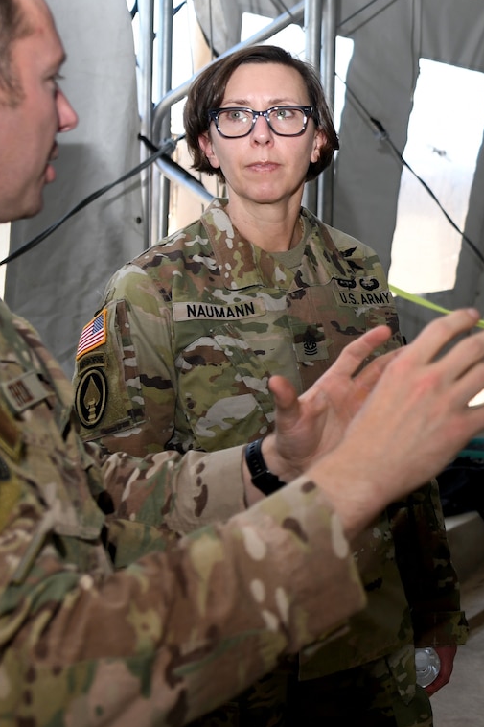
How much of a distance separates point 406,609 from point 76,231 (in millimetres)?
2198

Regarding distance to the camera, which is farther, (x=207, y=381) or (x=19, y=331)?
(x=207, y=381)

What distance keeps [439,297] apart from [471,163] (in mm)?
955

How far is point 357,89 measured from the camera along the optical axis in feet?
18.3

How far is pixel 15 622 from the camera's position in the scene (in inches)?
33.1

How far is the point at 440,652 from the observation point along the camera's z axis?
2.09m

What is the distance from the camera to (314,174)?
2.15m

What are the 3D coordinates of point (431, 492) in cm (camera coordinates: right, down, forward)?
(38, 26, 205)

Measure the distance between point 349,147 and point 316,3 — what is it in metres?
2.28

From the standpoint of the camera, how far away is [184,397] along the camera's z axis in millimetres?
1812

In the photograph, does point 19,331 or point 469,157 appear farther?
point 469,157

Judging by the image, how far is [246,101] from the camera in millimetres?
1937

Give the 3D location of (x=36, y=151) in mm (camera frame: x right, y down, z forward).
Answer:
(-222, -230, 1071)

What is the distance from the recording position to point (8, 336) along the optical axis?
47.0 inches

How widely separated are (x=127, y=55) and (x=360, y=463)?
304cm

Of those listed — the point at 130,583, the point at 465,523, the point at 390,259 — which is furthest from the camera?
the point at 390,259

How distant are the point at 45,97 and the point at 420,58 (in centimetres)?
532

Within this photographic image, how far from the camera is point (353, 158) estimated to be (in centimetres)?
561

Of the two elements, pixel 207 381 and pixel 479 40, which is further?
pixel 479 40

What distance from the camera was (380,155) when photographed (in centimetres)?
582

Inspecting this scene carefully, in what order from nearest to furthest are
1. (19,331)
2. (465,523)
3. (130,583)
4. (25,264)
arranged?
(130,583) → (19,331) → (25,264) → (465,523)

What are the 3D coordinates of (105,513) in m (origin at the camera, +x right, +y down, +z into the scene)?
(-0.19, 0.20, 1.37)

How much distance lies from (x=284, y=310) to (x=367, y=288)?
9.3 inches
